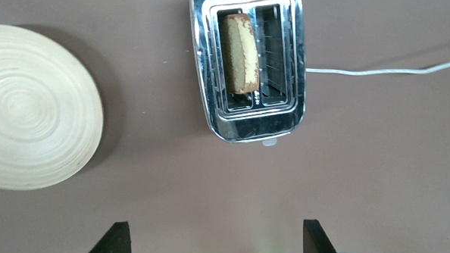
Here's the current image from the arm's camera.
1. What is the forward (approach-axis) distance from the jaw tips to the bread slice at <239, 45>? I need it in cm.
Around 22.5 cm to go.
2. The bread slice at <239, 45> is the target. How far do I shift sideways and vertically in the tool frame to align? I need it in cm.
It's 1.6 cm right and 12.8 cm up in the gripper's frame.
